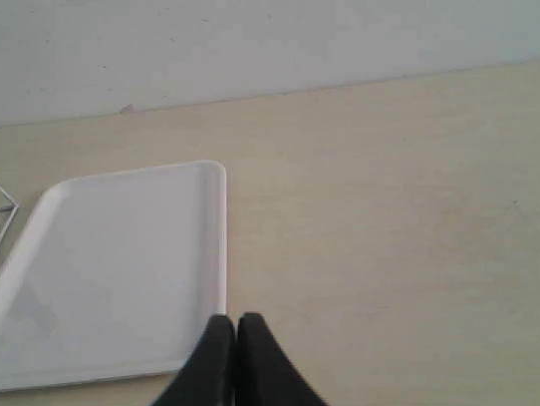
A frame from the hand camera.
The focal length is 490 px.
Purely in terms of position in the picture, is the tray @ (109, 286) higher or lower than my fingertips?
higher
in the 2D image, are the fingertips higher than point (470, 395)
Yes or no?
yes
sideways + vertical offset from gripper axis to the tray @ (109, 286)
left by 4.0 in, down by 4.6 in
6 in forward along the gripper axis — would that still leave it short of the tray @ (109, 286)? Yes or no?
yes
